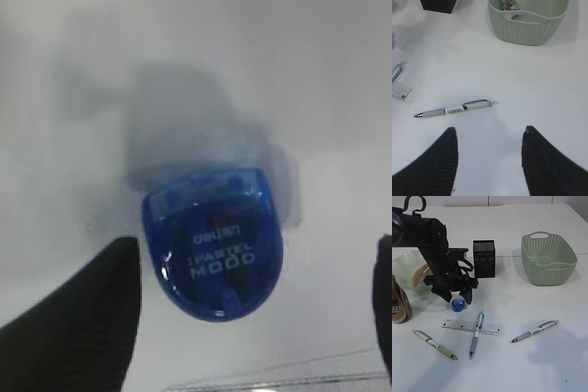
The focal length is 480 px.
the blue pencil sharpener seen at column 215, row 258 side relative to gripper (left/right): Left.
the blue pencil sharpener seen at column 215, row 258 distance from lens: 128 millimetres.
